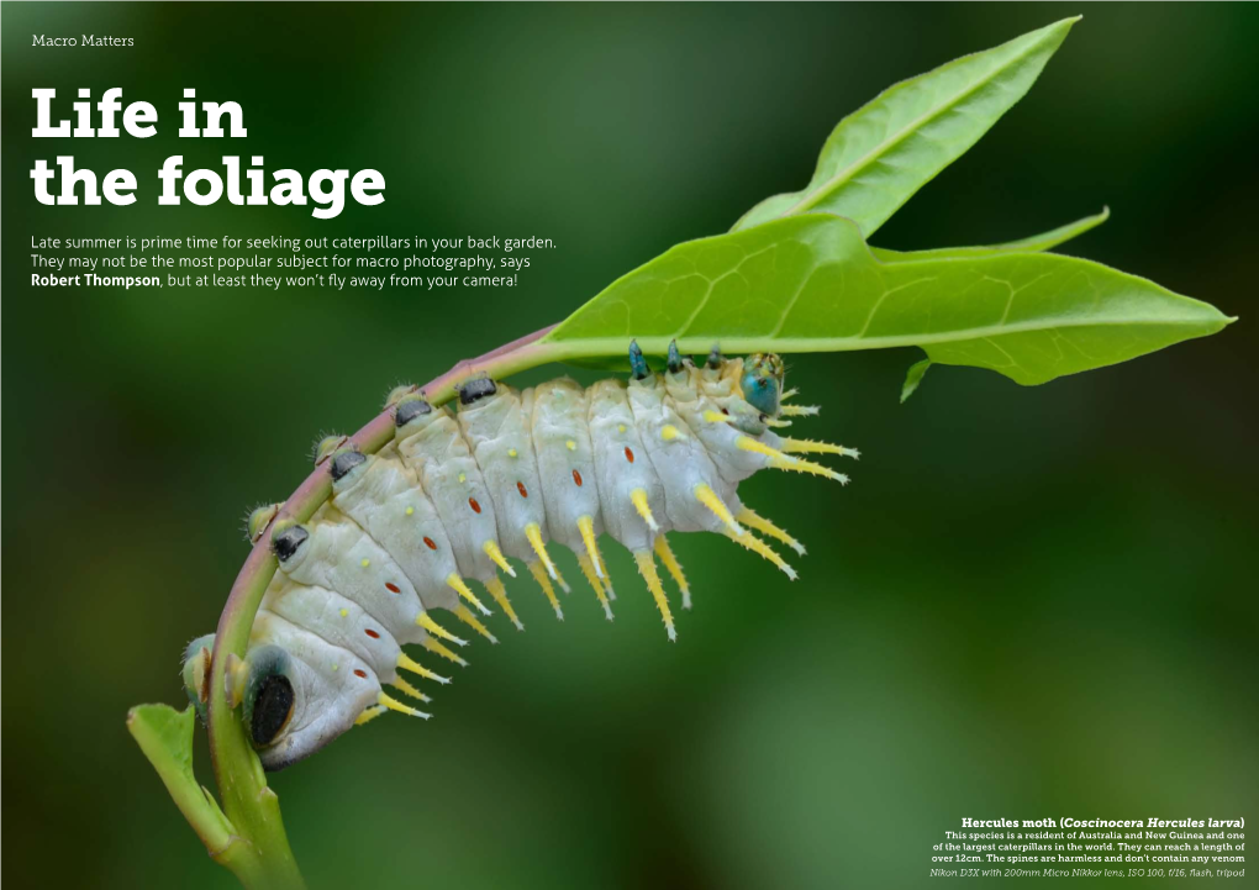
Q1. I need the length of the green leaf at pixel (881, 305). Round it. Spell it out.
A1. Nine centimetres.

